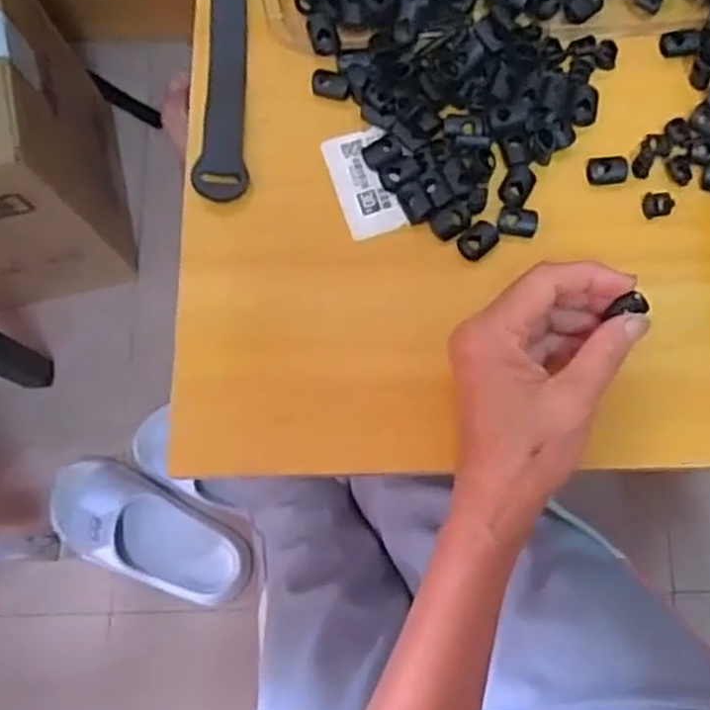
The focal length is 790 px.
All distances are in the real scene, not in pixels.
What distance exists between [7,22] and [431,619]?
655mm

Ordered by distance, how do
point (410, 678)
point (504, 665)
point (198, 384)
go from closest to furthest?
1. point (410, 678)
2. point (198, 384)
3. point (504, 665)

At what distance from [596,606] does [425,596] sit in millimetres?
210

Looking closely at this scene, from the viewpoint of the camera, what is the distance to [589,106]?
41.0cm

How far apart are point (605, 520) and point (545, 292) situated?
590mm

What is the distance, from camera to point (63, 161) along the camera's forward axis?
2.604 feet

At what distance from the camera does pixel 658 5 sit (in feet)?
1.35

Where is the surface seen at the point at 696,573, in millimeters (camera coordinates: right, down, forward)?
(379, 241, 827)

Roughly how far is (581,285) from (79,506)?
67.4 centimetres

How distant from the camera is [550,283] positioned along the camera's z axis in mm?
326

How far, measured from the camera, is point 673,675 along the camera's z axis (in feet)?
1.45

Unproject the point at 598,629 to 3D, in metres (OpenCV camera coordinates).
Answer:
(0.152, 0.170, 0.470)

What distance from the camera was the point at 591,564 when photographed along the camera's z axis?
1.655 feet

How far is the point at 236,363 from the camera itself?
38.9 centimetres

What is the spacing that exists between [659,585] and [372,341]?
59.5cm

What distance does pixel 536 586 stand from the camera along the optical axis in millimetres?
496

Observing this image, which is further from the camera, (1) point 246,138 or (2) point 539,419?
(1) point 246,138

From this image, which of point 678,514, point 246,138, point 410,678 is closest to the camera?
point 410,678

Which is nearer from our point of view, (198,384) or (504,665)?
(198,384)

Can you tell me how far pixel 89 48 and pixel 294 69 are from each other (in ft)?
2.23

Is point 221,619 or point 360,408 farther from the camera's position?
point 221,619

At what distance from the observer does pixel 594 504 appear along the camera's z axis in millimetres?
844

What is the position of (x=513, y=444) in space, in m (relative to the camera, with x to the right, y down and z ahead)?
(0.067, 0.037, 0.318)
